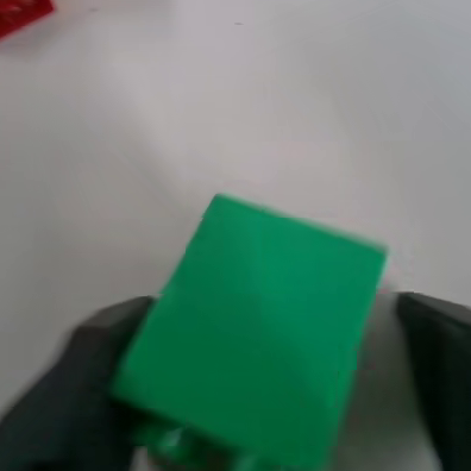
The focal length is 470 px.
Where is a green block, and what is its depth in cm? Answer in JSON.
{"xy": [262, 334], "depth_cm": 7.7}
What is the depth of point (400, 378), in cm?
9.5
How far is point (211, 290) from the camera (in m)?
0.08
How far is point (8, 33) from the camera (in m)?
0.15
